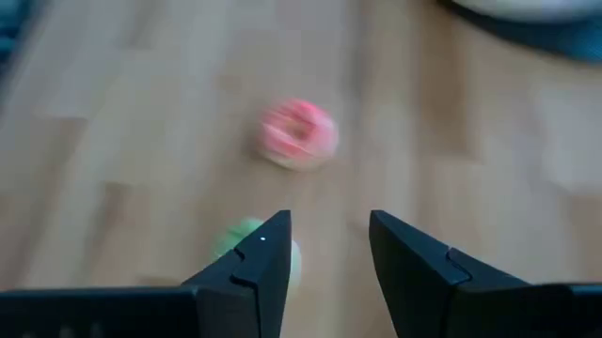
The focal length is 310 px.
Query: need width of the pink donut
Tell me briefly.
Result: To grasp the pink donut, the gripper must open about 55 millimetres.
